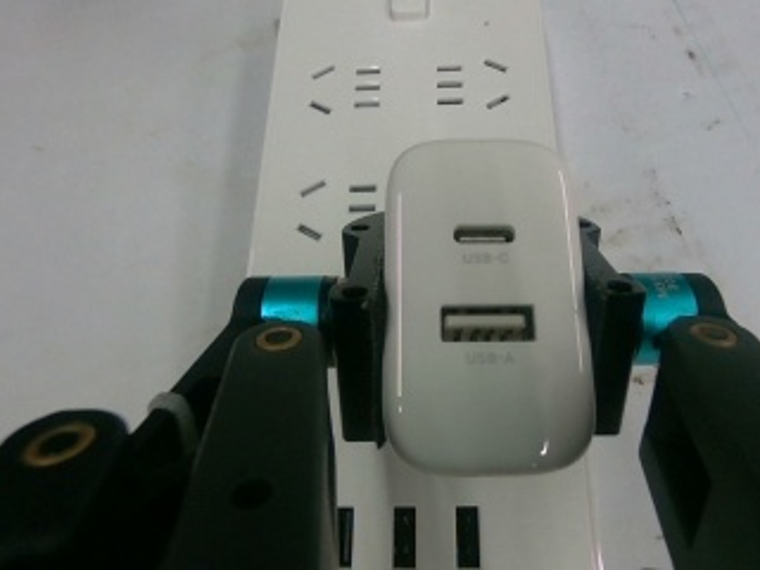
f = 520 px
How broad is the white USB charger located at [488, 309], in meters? 0.033 meters.
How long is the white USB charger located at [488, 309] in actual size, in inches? 2.5 inches.
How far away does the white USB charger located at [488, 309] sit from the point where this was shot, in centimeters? 9.0 centimeters.
